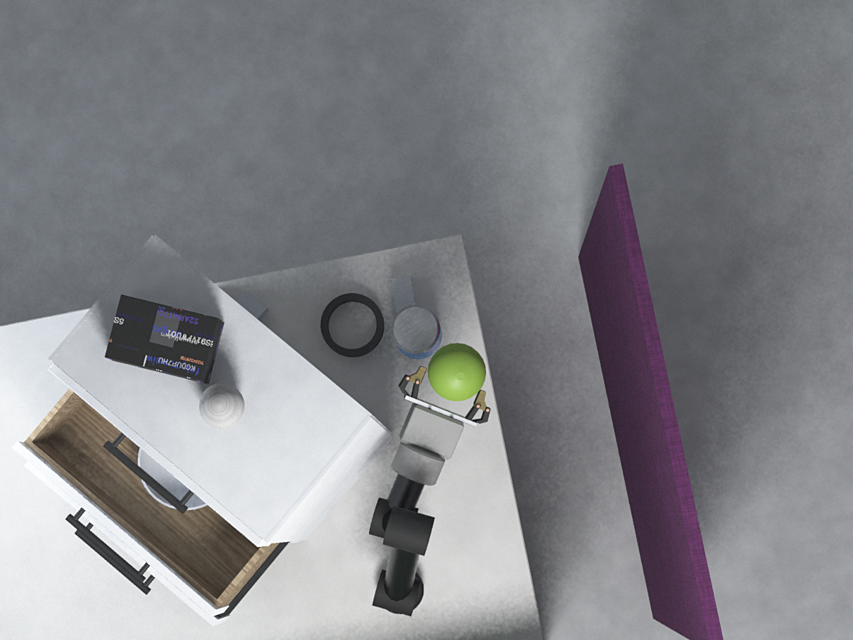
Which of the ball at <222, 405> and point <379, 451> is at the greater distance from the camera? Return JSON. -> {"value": "point <379, 451>"}
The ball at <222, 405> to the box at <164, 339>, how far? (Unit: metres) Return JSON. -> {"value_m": 0.11}
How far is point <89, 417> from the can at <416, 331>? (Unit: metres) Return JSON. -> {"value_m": 0.51}
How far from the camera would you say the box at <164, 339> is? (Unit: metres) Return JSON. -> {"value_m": 2.41}
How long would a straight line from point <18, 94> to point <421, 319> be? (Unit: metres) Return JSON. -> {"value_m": 1.23}
